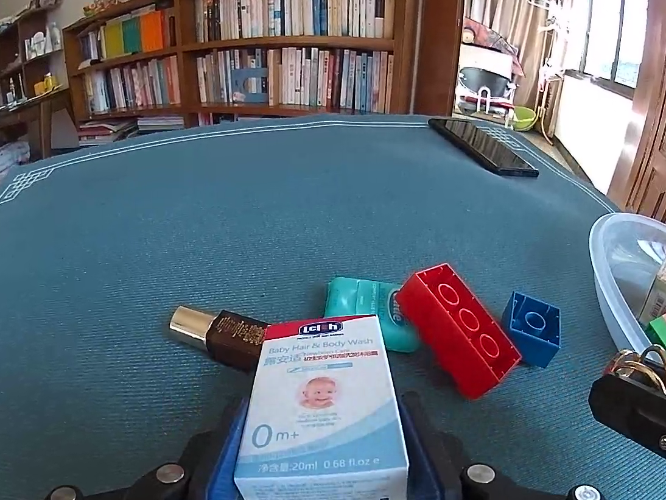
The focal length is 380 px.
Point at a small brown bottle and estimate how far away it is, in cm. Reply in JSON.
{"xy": [231, 337], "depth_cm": 16.6}
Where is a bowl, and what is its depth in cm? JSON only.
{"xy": [626, 244], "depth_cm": 23.3}
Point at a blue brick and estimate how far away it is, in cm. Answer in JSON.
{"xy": [539, 349], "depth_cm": 16.8}
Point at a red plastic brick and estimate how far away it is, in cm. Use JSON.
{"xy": [467, 343], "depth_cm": 15.2}
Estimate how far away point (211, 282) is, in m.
0.218
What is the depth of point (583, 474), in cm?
13.2
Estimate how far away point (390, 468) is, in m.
0.085
